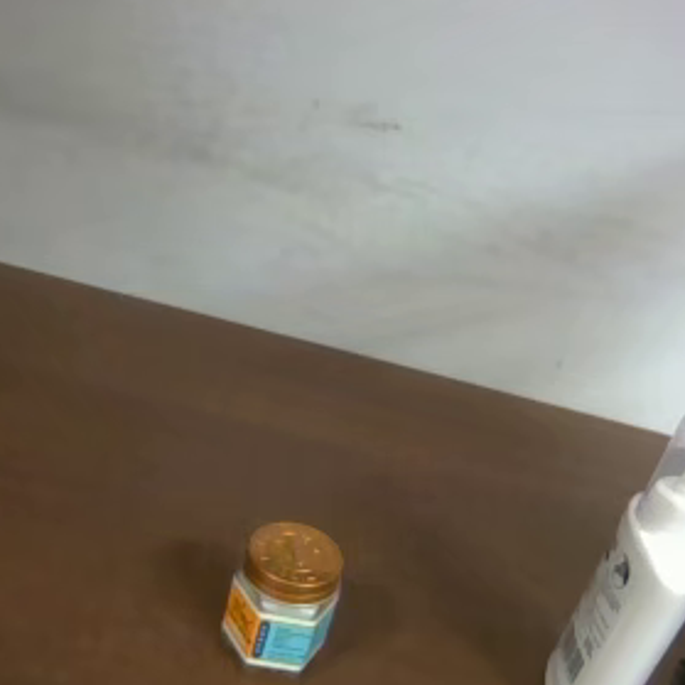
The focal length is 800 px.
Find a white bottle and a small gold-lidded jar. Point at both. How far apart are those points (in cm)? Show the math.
White bottle: pixel (654, 573), depth ≈ 28.1 cm
Small gold-lidded jar: pixel (283, 597), depth ≈ 30.3 cm
Offset across the image ≈ 13.2 cm
Depth offset = 30.3 - 28.1 = 2.2 cm
Straight-line distance = √(offset across the image² + depth offset²) = √(13.2² + 2.2²) = 13.4 cm
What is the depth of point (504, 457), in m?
0.53
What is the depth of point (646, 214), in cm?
55.0
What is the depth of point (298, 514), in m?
0.42
